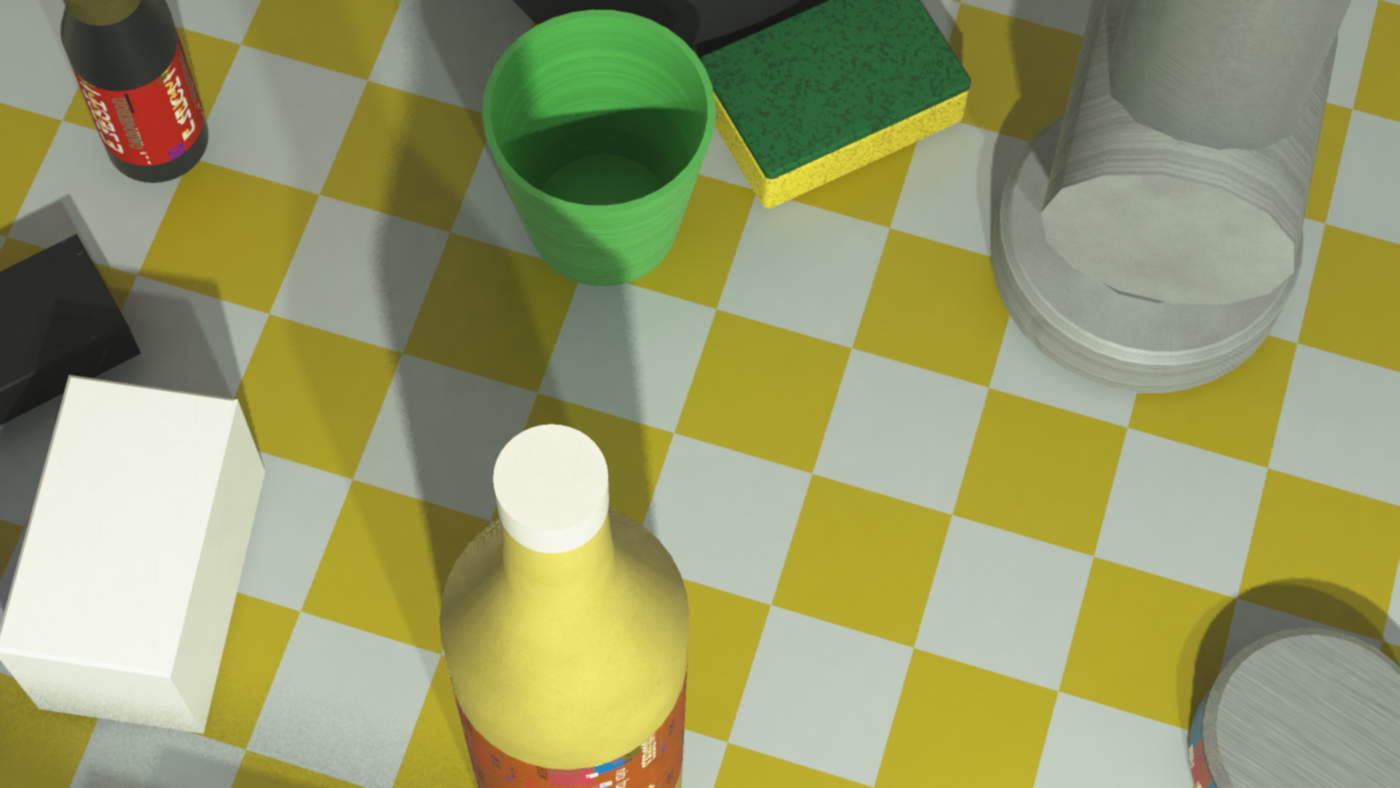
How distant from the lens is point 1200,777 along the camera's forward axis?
0.918 m

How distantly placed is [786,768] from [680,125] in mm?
254

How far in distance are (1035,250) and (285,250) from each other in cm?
30.2

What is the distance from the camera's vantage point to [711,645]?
951 mm

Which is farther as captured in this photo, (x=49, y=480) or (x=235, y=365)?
(x=235, y=365)

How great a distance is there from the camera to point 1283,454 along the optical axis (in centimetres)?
98.7

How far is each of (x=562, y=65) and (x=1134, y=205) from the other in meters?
0.237

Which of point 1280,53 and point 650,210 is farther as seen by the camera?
point 650,210

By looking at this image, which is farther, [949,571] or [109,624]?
[949,571]

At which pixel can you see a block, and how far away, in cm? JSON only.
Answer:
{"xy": [133, 554], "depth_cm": 88.3}

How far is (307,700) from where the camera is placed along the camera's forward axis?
939 mm

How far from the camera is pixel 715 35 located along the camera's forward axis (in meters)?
1.029

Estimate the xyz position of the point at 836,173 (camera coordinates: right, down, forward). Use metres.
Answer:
(0.056, -0.091, 1.026)

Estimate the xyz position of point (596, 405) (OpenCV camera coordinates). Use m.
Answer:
(-0.041, 0.005, 0.990)

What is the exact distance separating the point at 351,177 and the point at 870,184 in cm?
21.4

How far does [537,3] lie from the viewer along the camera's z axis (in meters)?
1.042

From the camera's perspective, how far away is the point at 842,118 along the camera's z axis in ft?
3.305

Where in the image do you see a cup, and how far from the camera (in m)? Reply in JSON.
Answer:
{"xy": [600, 139], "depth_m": 1.022}

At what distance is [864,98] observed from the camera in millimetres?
1011
